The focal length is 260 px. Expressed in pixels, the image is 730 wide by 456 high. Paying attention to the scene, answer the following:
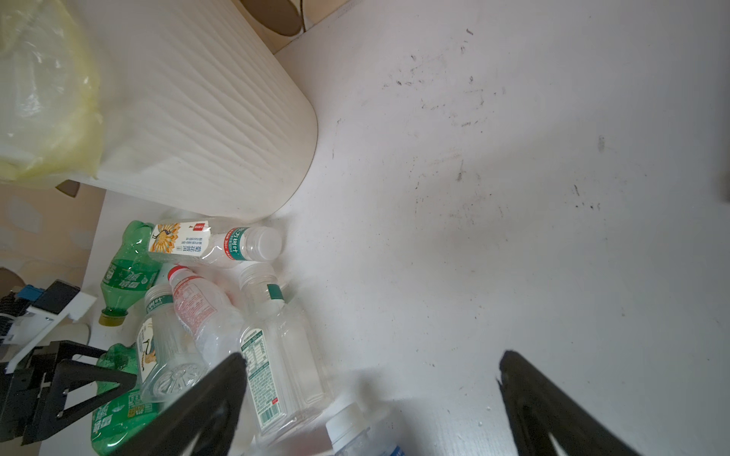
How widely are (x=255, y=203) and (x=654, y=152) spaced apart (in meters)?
0.402

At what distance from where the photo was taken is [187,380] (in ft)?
1.001

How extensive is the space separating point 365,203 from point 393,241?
0.193 ft

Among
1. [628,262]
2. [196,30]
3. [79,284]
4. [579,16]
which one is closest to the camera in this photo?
[628,262]

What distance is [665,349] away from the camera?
17.1 centimetres

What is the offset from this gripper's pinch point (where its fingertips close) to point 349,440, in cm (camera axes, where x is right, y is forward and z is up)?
(-1.8, 10.4, -10.9)

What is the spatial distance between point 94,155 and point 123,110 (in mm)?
38

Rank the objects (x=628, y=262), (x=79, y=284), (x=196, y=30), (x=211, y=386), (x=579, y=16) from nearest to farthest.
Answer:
(x=211, y=386), (x=628, y=262), (x=196, y=30), (x=579, y=16), (x=79, y=284)

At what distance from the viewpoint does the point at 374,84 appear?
35.4cm

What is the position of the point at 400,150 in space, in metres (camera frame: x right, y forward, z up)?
(0.031, 0.306, 0.080)

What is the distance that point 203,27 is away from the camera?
0.222 meters

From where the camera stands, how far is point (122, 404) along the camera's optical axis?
12.15 inches

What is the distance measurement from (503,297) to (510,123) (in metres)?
0.161

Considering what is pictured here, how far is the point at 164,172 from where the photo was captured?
0.243m

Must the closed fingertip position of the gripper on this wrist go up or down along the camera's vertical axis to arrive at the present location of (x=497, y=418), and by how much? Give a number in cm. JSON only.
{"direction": "down", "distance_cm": 9.3}

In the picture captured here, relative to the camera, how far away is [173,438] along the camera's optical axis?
6.1cm

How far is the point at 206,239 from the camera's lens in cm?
32.0

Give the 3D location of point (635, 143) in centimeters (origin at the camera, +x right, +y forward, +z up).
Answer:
(21.4, 20.9, 6.0)

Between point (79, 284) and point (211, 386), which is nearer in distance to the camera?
point (211, 386)

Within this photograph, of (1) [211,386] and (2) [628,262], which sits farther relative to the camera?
(2) [628,262]

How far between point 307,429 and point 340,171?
272mm

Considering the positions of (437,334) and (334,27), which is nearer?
(437,334)

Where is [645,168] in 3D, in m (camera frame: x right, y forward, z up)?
(0.215, 0.202, 0.040)

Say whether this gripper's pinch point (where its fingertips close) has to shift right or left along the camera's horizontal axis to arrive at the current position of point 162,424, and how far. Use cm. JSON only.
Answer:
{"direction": "left", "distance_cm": 5.0}

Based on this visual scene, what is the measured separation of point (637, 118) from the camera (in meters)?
0.214

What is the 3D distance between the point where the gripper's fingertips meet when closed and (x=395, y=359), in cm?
16.6

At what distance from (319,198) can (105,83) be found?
0.207 meters
